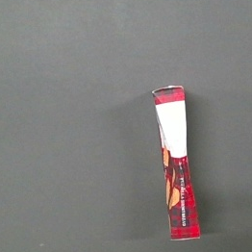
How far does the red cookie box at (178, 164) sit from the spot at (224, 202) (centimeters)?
About 15.1 cm

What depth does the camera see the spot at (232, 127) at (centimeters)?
About 57.8 cm

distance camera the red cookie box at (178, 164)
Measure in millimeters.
About 495 mm

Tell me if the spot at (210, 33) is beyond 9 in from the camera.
Yes

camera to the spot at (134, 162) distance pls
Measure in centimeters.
About 60.4 cm

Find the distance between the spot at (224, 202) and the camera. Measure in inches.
About 23.3 in

